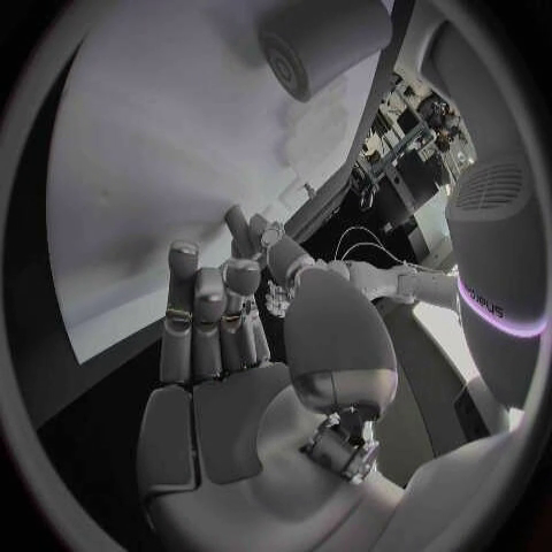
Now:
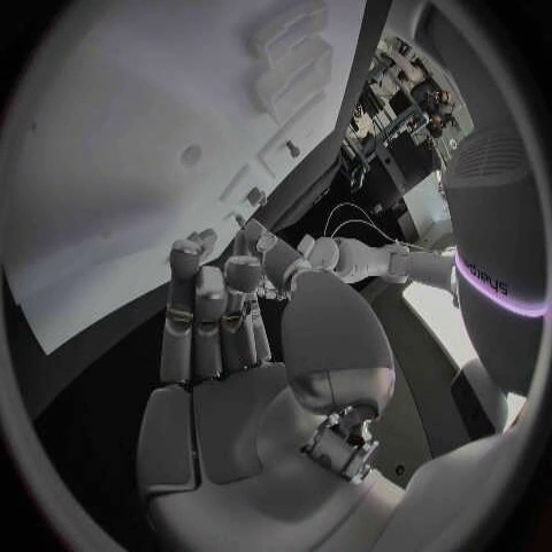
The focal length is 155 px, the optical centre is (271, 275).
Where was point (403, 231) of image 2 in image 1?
[413, 247]
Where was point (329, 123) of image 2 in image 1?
[341, 160]
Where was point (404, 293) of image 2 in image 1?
[413, 311]
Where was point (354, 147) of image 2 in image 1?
[364, 168]
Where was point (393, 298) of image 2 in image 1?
[404, 315]
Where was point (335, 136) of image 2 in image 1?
[346, 166]
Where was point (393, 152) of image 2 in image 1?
[402, 171]
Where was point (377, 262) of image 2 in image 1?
[386, 284]
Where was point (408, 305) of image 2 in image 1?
[418, 322]
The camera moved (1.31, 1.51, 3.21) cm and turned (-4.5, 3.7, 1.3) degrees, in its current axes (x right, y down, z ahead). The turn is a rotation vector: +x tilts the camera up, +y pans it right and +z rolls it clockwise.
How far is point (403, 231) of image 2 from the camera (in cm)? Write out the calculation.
Same point in image 1: (413, 247)
Lens distortion: too large to triangulate
Depth ≈ 251.9 cm
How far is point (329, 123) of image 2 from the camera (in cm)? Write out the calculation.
Same point in image 1: (341, 160)
Lens distortion: too large to triangulate
Depth ≈ 22.6 cm
